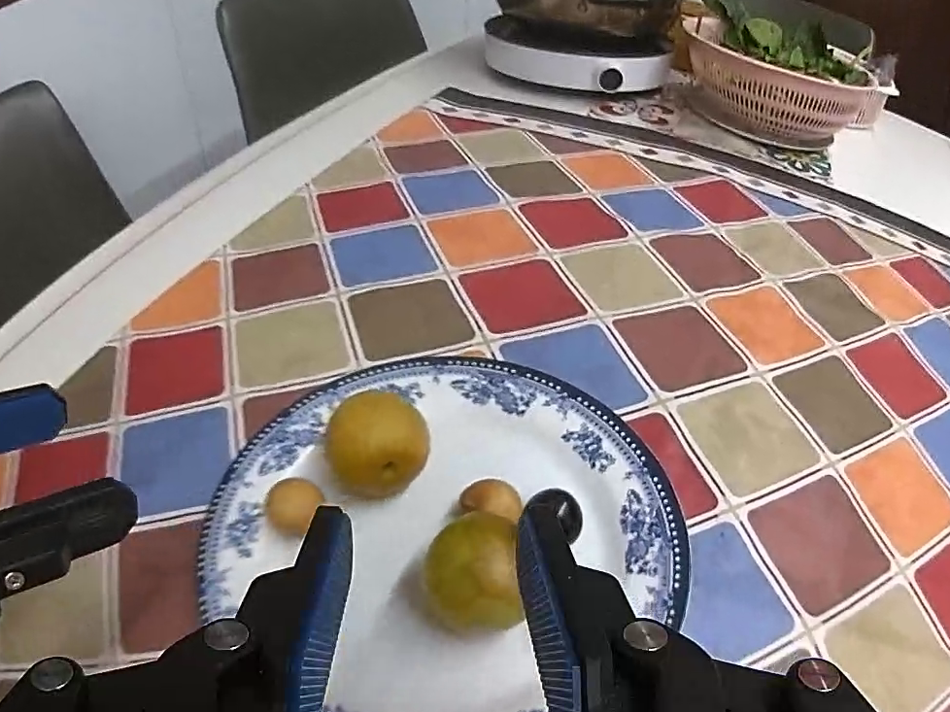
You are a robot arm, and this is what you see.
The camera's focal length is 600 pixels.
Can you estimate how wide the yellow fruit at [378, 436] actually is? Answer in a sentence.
The true width of the yellow fruit at [378, 436] is 0.047 m.
